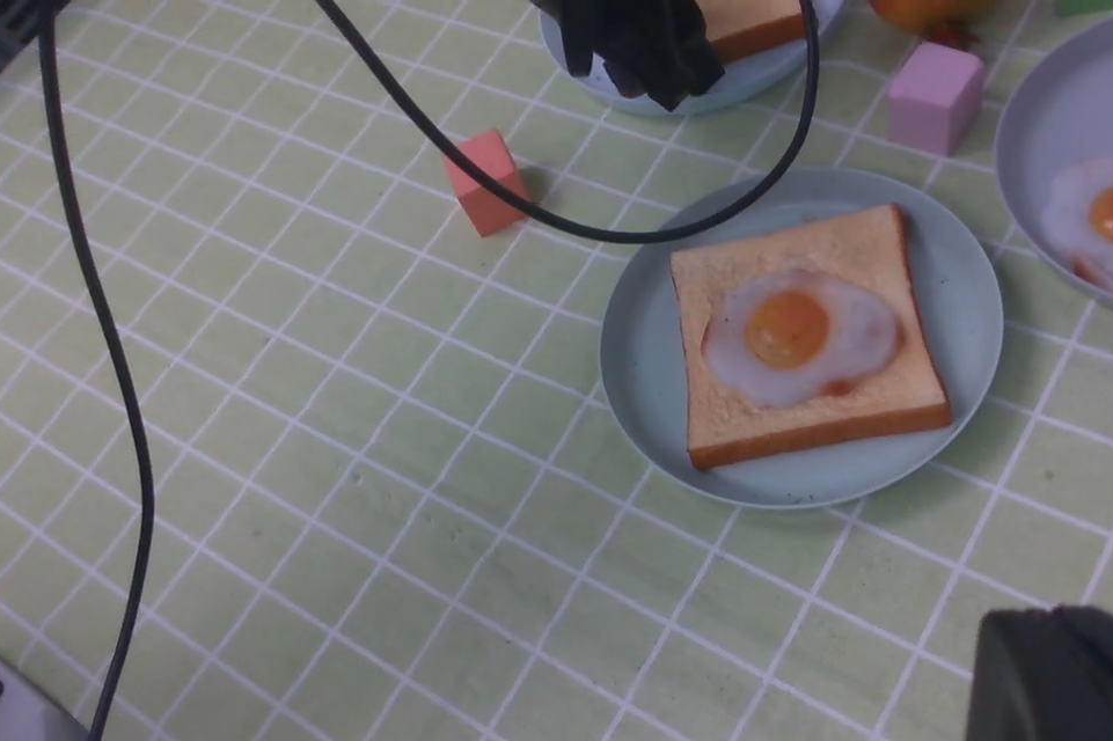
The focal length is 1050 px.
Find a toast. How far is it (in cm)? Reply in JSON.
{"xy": [851, 247], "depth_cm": 50.5}
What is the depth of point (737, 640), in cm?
45.0
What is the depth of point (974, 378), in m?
0.470
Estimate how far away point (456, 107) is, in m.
0.648
